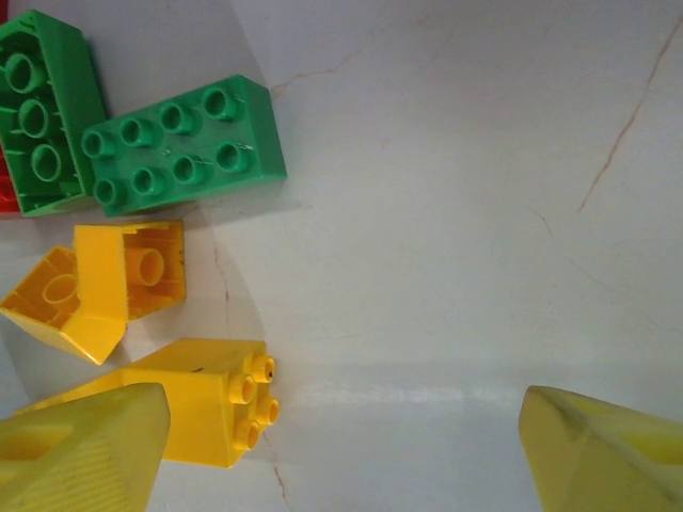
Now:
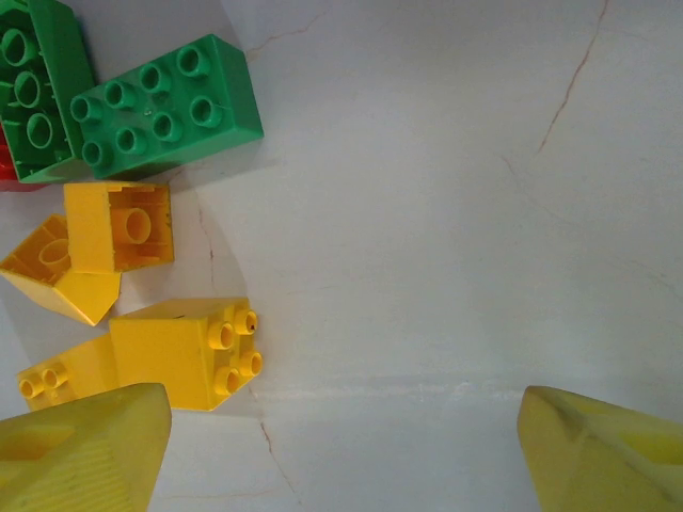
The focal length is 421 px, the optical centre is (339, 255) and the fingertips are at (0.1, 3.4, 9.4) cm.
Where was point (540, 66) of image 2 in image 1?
[583, 126]
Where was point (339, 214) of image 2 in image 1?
[365, 263]
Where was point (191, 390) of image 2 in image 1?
[210, 447]
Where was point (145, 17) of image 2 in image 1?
[162, 45]
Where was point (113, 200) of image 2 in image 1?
[128, 242]
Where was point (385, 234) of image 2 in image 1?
[413, 284]
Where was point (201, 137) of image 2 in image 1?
[223, 181]
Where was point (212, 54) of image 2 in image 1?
[239, 97]
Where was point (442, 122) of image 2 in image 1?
[477, 175]
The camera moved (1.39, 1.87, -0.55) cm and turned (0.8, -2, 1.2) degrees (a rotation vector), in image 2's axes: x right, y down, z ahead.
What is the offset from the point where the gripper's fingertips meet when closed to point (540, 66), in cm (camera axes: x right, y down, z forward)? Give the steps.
In image 1: (583, 126)
Lens distortion: small
Corrected for the turn = (583, 126) rotated by (-0.8, 2, -1.2) degrees = (599, 124)
Disparity in x = 599 - 540 = 59 px
Pixels from centre = 599 - 339 = 260 px
Depth = (focal length × move right - pixels from centre × move ahead) / disparity = (421 × 1.39 - 260 × (-0.55)) / 59 = (585.19 - (-143)) / 59 = 728.19 / 59 = 12.3 cm
Right of the camera = (x - centre x) × depth / focal length = (540 - 339) × 12.3 / 421 = 5.9 cm
Down from the camera = (y - centre y) × depth / focal length = (66 - 255) × 12.3 / 421 = -5.5 cm
Offset = (right, down, depth) - fingertips = (5.9, -5.5, 12.3) - (0.1, 3.4, 9.4) = (5.8, -8.9, 2.9) cm
Would closing now pinch that exact spot? no
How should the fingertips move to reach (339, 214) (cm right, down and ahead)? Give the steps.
In image 1: (365, 263)
Lens distortion: small
Corrected for the turn = (365, 263) rotated by (-0.8, 2, -1.2) degrees = (380, 268)
Disparity in y = 268 - 214 = 54 px
Pixels from centre = 268 - 255 = 13 px
Depth = (focal length × move down - pixels from centre × move ahead) / disparity = (421 × 1.87 - 13 × (-0.55)) / 54 = (787.27 - (-7.15)) / 54 = 794.42 / 54 = 14.7 cm
Right of the camera = (x - centre x) × depth / focal length = (339 - 339) × 14.7 / 421 = 0.0 cm
Down from the camera = (y - centre y) × depth / focal length = (214 - 255) × 14.7 / 421 = -1.4 cm
Offset = (right, down, depth) - fingertips = (0.0, -1.4, 14.7) - (0.1, 3.4, 9.4) = (-0.1, -4.8, 5.3) cm
Would closing now pinch that exact spot? no
